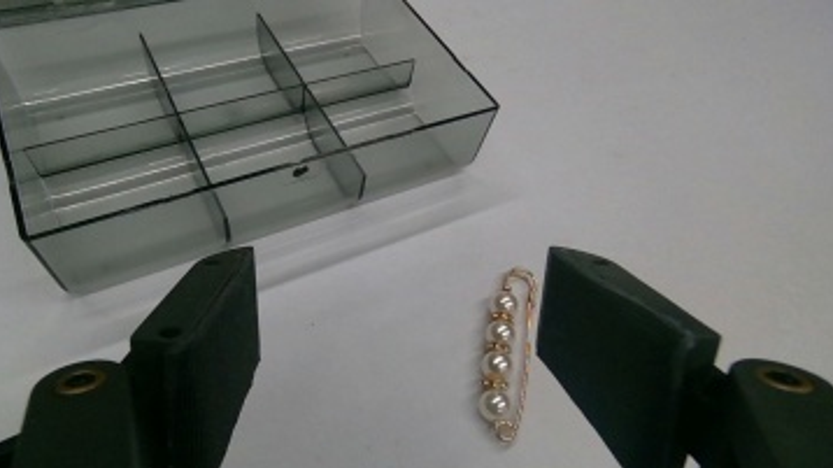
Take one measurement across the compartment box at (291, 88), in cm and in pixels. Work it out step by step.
Real size ≈ 18.3 cm
Opposite edges: (4, 152), (449, 53)
Size in the image = √((449 − 4)² + (152 − 53)²) = 456 px
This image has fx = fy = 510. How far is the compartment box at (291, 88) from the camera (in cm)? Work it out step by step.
Depth = focal length × real size ÷ size in the image = 510 × 18.3 ÷ 456 = 20.5 cm
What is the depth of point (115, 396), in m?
0.067
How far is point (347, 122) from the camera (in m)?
0.254
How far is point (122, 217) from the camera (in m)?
0.163
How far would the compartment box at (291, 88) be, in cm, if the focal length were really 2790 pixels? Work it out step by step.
Depth = focal length × real size ÷ size in the image = 2790 × 18.3 ÷ 456 = 112.0 cm
